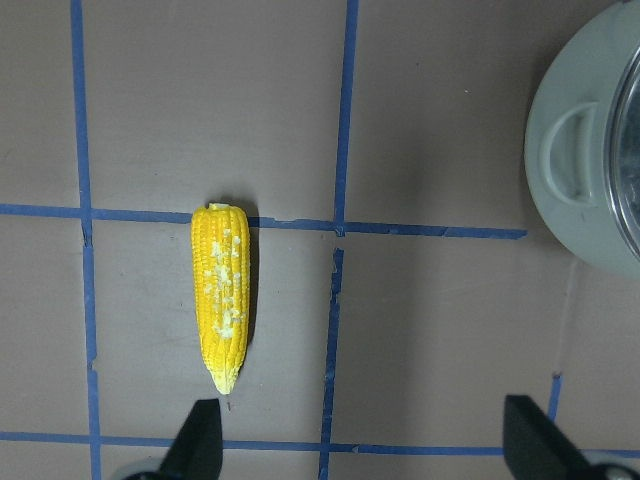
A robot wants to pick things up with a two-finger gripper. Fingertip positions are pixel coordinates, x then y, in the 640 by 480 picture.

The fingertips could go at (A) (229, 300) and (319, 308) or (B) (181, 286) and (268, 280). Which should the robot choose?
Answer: B

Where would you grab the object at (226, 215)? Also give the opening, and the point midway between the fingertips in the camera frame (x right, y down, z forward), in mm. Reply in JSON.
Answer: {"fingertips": [[188, 299], [262, 299]], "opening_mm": 69, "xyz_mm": [-92, 54, 437]}

